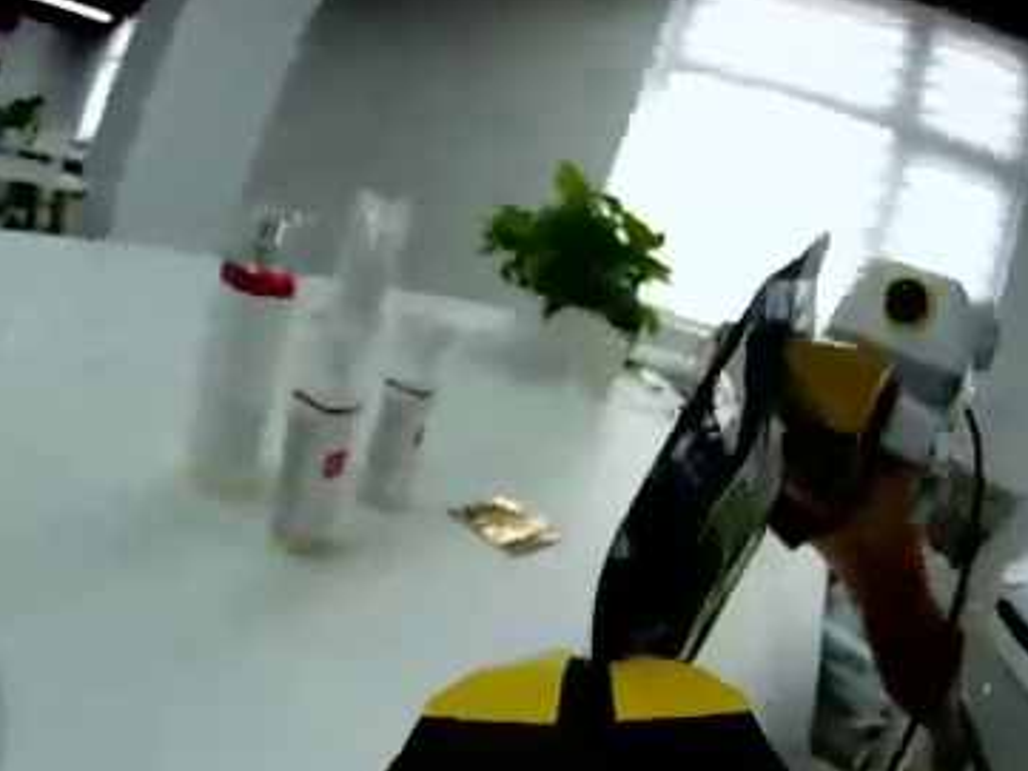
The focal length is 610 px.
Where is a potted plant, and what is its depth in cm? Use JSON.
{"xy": [579, 254], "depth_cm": 106.1}
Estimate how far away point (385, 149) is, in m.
3.063
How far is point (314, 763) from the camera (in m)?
0.163
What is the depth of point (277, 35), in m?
2.389
